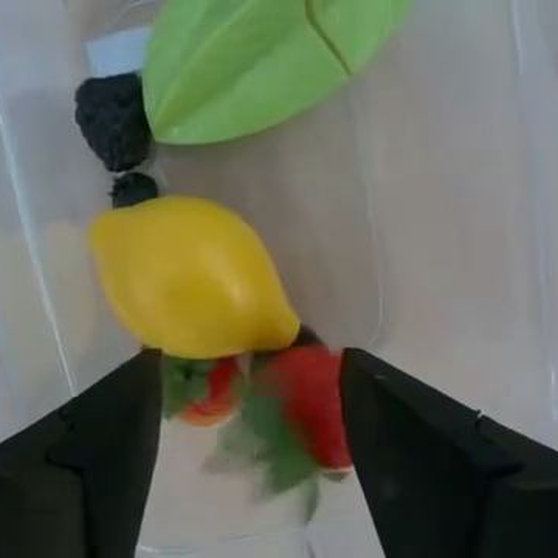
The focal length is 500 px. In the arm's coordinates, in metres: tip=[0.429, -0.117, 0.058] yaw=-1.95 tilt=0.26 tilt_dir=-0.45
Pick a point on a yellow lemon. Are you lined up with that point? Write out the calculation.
Yellow lemon: at (191, 279)
Going straight down, the gripper lands at: (247, 351)
Gap right in the picture ≈ -0.014 m
Gap up in the picture ≈ 0.019 m
Picture right, in the arm's axes = (cos(yaw), sin(yaw)) = (cos(-1.95), sin(-1.95)) = (-0.370, -0.929)
Picture up, in the arm's axes = (-sin(yaw), cos(yaw)) = (0.929, -0.370)
Move = gap right × picture right + gap up × picture up = -0.014 × (-0.370, -0.929) + 0.019 × (0.929, -0.370) = (0.023, 0.006) m
Goal = tip + move = (0.429, -0.117) + (0.023, 0.006) = (0.452, -0.111) m
Length of the move = √(0.023² + 0.006²) = 0.024 m
Lined up (within 0.02 m)? 0.024 ≥ 0.02, so no
